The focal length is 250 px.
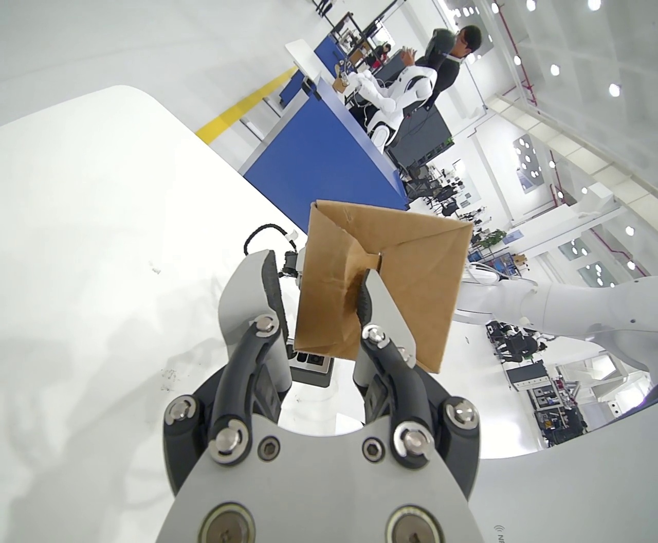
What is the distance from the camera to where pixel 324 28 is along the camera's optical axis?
4233 mm

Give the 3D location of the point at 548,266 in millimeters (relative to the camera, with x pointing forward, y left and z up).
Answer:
(5299, -5144, 276)

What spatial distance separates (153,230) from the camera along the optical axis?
1.082 feet

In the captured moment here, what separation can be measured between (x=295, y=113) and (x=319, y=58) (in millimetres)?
2021

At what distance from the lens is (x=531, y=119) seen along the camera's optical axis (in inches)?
184.13

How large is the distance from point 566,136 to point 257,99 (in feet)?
19.05

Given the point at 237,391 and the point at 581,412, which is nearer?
the point at 237,391

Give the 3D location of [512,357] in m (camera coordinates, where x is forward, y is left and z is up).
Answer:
(5.099, -4.130, -1.704)

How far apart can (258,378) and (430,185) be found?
5.61 m

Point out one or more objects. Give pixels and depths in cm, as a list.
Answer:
- blue table (318,149): 94.5 cm

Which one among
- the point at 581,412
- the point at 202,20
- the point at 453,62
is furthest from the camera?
the point at 581,412

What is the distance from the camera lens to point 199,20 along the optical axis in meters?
2.16

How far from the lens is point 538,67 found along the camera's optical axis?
172.10 inches

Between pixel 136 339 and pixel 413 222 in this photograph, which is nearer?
pixel 413 222

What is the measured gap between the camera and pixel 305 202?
43.92 inches

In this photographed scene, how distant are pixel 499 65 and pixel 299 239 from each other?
7002 millimetres

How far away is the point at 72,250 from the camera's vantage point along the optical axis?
9.91 inches

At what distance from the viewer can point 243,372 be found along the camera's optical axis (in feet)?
0.24
